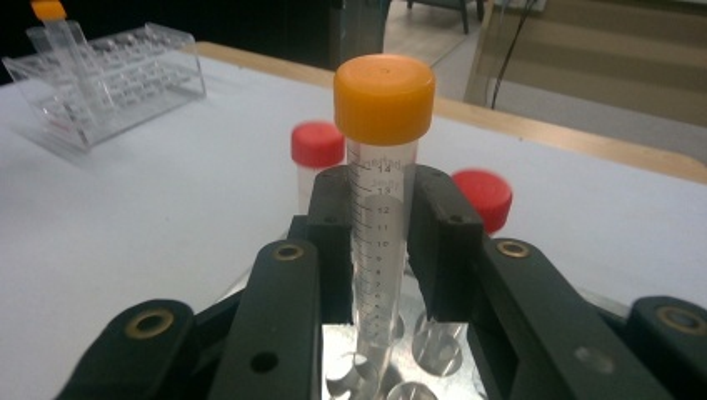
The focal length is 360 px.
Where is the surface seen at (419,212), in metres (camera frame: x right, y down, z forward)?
(0.016, 0.003, 0.088)

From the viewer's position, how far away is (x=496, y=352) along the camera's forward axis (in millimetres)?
70

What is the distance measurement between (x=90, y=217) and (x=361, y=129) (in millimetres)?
304

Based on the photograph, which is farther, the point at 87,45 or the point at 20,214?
the point at 87,45

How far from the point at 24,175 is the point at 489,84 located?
4.986ft

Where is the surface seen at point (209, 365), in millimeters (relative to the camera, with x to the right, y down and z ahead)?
(-25, 29, 62)

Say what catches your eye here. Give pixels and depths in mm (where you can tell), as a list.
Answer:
- orange cap (384, 100): 64 mm
- metal rack (350, 357)

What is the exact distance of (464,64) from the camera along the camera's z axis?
2.567m

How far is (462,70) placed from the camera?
97.24 inches

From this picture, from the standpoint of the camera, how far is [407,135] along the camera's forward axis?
7.2 cm

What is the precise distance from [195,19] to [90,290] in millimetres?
1395

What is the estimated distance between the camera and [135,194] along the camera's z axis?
1.016 feet

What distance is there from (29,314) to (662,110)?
165.8cm

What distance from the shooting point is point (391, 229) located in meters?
0.090

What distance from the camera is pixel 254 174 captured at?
13.33 inches

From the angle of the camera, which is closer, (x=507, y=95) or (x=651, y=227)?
(x=651, y=227)

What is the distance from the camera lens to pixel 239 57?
2.035 ft

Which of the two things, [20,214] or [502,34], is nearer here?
[20,214]
